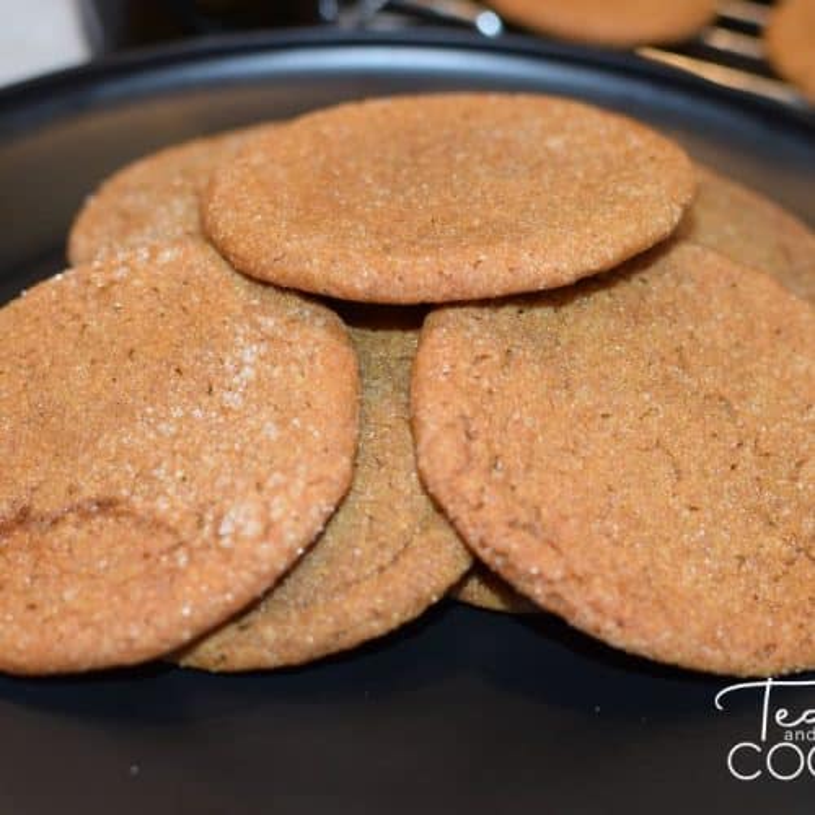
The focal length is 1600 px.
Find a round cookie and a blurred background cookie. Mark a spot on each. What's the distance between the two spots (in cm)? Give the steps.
Round cookie: at (447, 196), depth ≈ 24.8 cm
Blurred background cookie: at (152, 198), depth ≈ 28.5 cm
Gap across the image ≈ 5.2 cm
Depth gap = 28.5 - 24.8 = 3.7 cm
Straight-line distance = √(gap across the image² + depth gap²) = √(5.2² + 3.7²) = 6.4 cm
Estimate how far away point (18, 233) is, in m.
0.300
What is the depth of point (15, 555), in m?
0.228
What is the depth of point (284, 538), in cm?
22.0
